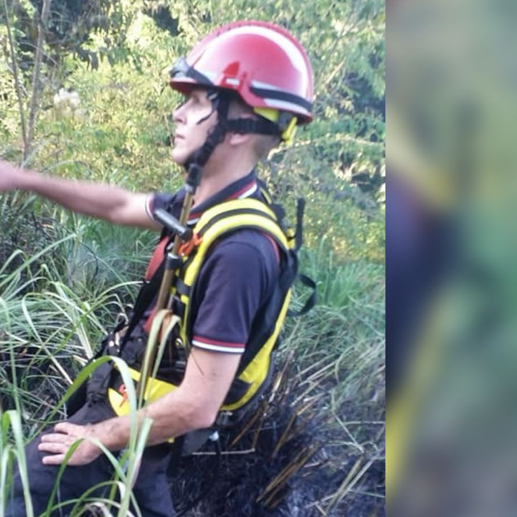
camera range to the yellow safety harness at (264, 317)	2.0 m
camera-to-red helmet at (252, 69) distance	2.0 m
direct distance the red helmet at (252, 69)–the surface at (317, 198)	0.3 m
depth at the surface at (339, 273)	2.1 m
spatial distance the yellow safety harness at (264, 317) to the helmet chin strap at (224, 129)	0.4 m
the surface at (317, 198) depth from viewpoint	2.1 m
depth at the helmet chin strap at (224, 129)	2.0 m
